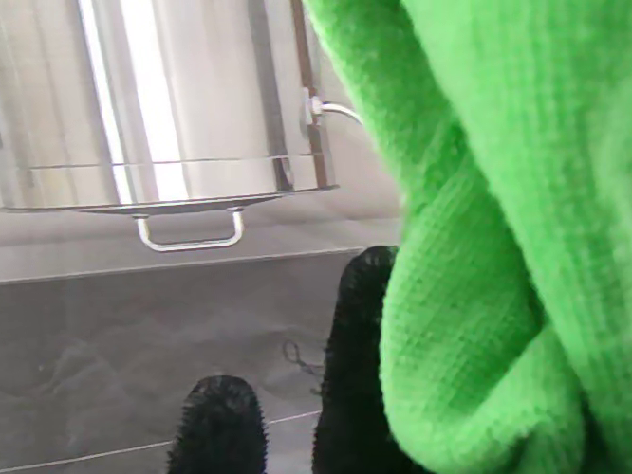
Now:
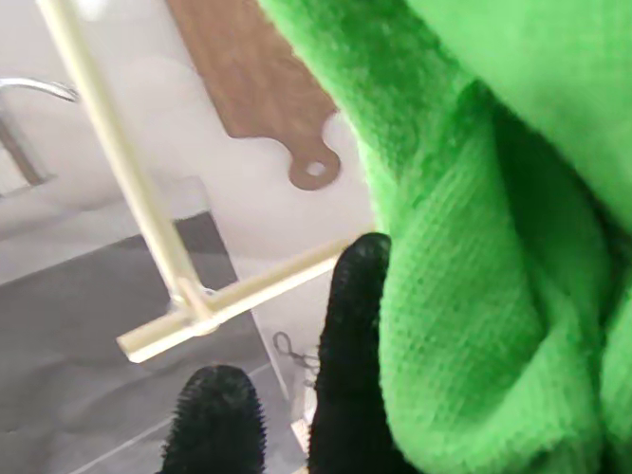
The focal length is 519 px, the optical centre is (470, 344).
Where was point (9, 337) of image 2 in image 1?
[256, 299]
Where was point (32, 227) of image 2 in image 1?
[306, 219]
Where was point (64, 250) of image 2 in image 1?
[320, 244]
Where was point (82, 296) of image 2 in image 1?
[318, 283]
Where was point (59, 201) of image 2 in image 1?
[332, 205]
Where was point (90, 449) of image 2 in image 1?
[274, 409]
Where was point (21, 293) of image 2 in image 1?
[278, 268]
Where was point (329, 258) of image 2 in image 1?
hidden
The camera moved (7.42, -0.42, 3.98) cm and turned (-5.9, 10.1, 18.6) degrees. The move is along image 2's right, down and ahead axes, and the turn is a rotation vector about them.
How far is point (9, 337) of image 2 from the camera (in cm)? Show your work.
In image 1: (256, 299)
Lens distortion: too large to triangulate
Depth ~ 42.9 cm
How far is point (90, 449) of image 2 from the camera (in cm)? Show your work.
In image 1: (274, 409)
Lens distortion: small
Corrected for the turn = (274, 409) rotated by (5.9, -10.1, -18.6) degrees = (192, 438)
Disparity in x = 192 - 90 = 102 px
Pixels from centre = 192 - 470 = -278 px
Depth = (focal length * move right - pixels from centre * move ahead) / disparity = (519 * 7.42 - (-278) * 3.98) / 102 = (3850.98 - (-1106.44)) / 102 = 4957.42 / 102 = 48.6 cm
